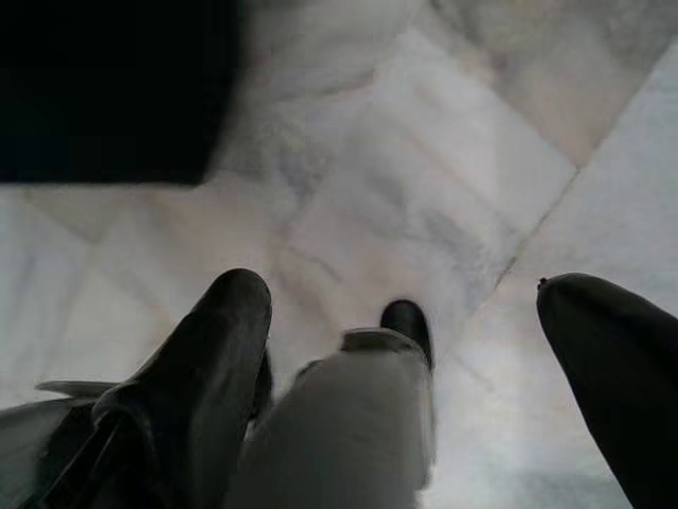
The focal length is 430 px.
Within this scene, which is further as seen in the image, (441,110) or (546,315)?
(441,110)

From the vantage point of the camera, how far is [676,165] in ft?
1.813

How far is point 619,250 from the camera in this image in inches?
22.06

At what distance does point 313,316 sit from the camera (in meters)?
0.630

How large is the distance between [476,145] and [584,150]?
140mm

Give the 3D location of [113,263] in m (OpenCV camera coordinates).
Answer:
(-0.379, 0.022, 0.718)

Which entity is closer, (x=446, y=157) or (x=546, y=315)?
(x=546, y=315)

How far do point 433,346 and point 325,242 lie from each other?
0.696ft

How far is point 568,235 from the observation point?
0.571 m

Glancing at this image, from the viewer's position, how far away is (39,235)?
0.763 m

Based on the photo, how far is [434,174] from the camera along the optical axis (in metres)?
0.604

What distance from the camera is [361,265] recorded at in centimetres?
61.8

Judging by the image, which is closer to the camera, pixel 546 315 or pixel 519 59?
pixel 546 315

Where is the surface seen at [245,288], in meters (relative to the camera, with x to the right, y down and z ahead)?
(-0.021, 0.009, 0.094)

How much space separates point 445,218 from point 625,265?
0.239 meters

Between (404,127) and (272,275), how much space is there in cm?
28.9

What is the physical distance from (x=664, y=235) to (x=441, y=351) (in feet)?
1.067

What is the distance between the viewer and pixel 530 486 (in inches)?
22.53

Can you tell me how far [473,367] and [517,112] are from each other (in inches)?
13.96

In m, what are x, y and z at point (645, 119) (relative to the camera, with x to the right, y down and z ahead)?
(0.403, -0.172, 0.560)

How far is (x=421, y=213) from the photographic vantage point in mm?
605
